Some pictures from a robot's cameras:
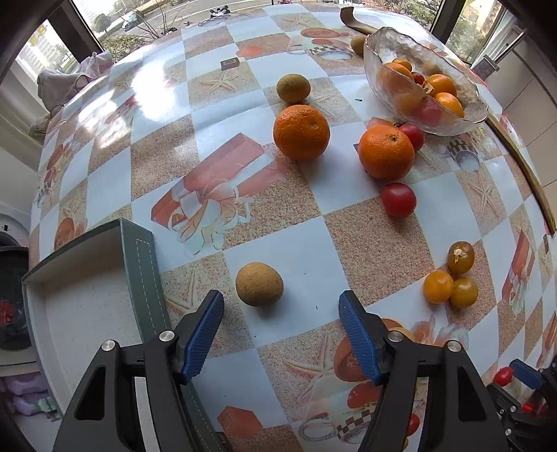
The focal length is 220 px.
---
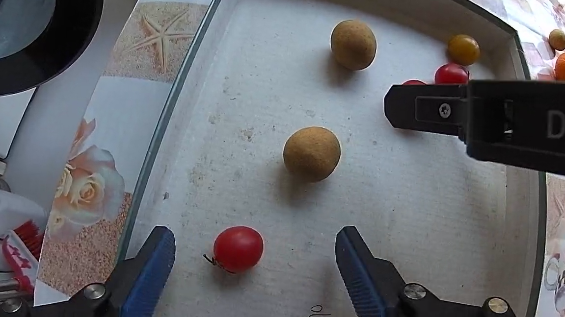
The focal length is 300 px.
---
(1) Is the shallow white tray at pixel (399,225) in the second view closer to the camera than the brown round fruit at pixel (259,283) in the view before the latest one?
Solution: no
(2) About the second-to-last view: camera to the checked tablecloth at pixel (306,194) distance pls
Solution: approximately 13.6 cm
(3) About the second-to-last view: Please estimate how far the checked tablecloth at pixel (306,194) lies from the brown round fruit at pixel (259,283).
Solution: approximately 6.5 cm
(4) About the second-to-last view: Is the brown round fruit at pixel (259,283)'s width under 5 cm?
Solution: yes
